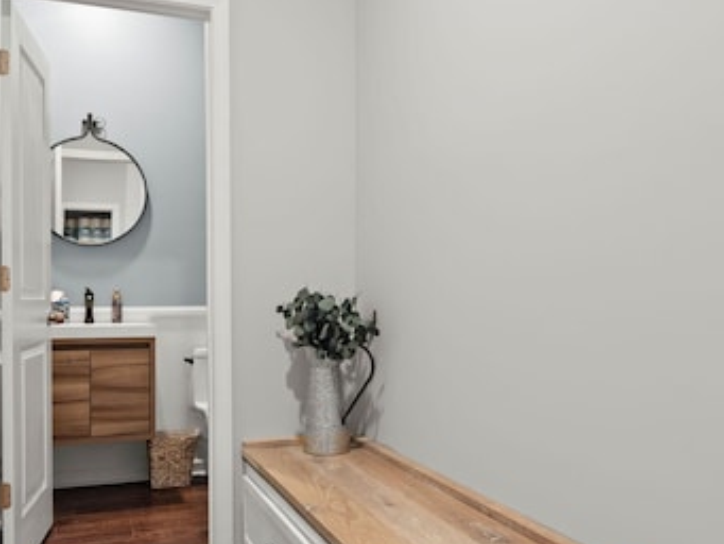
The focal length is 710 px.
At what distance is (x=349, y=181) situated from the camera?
2746 mm

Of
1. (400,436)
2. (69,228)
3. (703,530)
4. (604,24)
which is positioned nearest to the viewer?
(703,530)

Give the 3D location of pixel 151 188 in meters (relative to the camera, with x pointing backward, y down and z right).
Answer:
(-4.19, -0.49, -1.24)

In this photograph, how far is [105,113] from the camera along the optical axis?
4.10 m

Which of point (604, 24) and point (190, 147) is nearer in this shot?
point (604, 24)

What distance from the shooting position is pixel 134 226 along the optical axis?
4.12m

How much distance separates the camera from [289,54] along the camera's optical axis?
2.69m

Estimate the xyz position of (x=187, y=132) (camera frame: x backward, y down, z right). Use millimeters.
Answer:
(-4259, -824, -1041)

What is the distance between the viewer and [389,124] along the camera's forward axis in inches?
97.2

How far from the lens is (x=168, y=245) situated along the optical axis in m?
4.20

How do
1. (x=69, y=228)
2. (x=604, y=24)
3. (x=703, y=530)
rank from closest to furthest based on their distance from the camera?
(x=703, y=530)
(x=604, y=24)
(x=69, y=228)

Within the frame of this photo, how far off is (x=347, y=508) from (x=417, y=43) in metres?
1.43

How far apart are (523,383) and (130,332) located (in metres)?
2.43

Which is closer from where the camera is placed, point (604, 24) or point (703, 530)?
point (703, 530)

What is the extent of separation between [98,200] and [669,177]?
348cm

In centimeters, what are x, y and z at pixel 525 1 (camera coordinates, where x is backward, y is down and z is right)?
(-172, -64, 39)

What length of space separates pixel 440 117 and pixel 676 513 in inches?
50.3

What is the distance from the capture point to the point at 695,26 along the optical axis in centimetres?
126

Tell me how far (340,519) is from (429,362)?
623mm

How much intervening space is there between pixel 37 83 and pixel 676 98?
2522 millimetres

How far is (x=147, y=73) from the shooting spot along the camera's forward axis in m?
4.18

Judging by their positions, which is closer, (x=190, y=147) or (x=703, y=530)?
(x=703, y=530)

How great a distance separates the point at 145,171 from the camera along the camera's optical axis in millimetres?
4175
